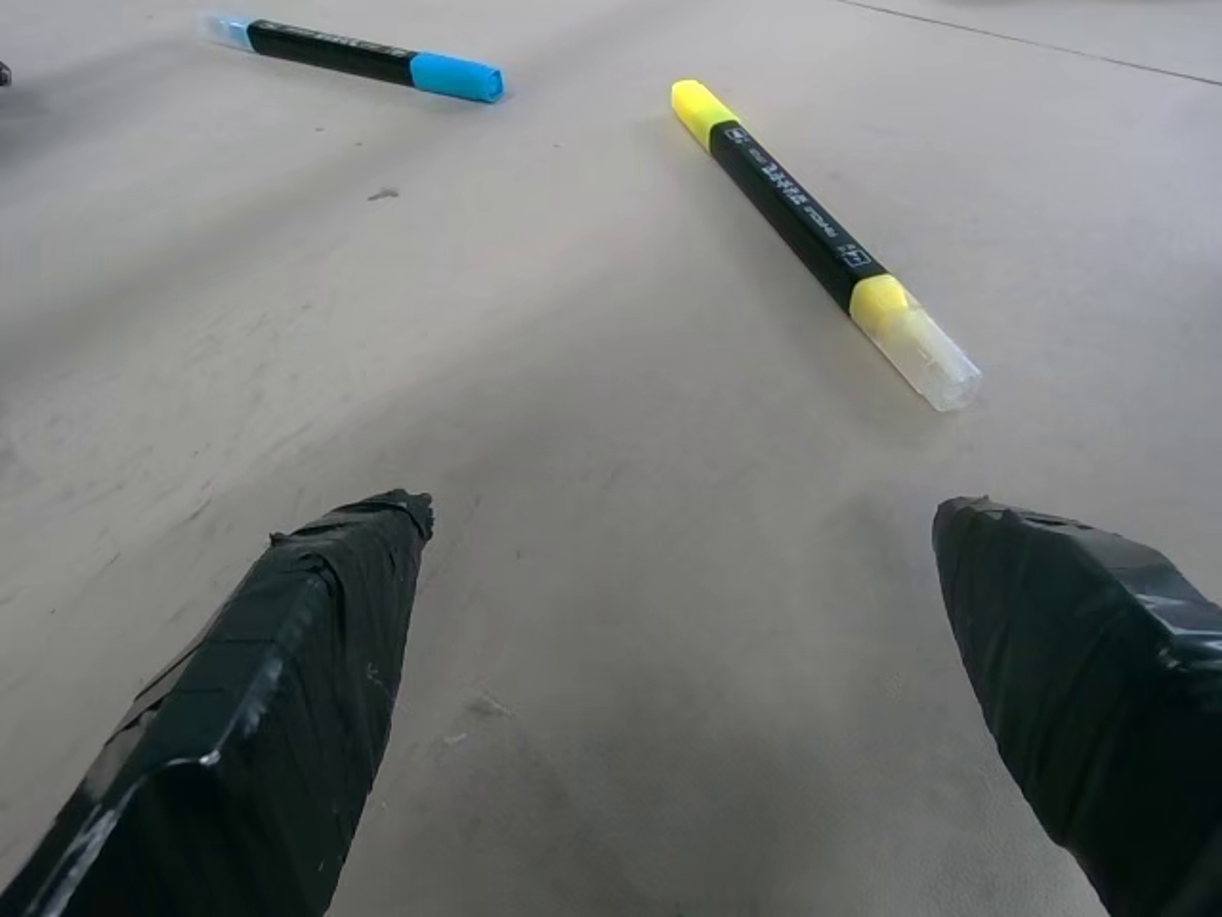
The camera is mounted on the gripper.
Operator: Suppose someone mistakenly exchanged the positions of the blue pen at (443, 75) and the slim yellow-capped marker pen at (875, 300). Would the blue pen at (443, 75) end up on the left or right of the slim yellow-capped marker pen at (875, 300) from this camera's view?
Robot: right
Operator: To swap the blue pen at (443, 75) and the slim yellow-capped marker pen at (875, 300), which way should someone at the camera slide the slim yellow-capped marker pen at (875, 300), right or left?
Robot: left
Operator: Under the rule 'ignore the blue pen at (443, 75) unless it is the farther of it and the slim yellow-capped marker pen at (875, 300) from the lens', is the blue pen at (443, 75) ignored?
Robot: no
